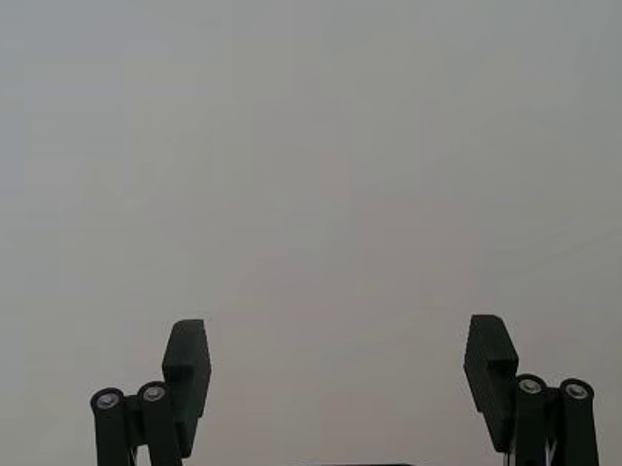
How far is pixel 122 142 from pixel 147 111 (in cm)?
2.3

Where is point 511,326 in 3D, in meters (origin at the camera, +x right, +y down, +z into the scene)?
(0.142, 0.066, 0.423)

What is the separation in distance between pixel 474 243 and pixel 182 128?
0.672 ft

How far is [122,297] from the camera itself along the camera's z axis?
1.186ft

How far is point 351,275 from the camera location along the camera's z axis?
1.302 ft

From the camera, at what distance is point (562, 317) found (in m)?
0.433

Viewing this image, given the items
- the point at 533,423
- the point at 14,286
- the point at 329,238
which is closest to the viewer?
the point at 533,423

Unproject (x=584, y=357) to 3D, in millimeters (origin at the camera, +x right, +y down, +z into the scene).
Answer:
(201, 91, 437)

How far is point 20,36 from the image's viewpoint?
1.107ft

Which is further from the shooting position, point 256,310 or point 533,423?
point 256,310

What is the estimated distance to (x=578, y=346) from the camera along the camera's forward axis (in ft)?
1.429

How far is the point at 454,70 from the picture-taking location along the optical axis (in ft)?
1.311

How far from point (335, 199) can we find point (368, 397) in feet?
0.431

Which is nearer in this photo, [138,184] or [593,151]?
[138,184]

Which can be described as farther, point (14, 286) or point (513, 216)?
point (513, 216)

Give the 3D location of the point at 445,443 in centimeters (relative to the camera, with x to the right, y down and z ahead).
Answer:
(9.2, 14.4, 40.5)

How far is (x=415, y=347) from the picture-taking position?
40.6 centimetres

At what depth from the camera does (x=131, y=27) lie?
35.1 cm

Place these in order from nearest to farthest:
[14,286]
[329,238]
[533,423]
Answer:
[533,423] → [14,286] → [329,238]

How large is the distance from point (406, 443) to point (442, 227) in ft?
0.482

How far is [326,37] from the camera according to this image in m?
0.378

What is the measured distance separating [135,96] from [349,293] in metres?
0.178

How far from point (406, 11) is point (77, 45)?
0.650 feet
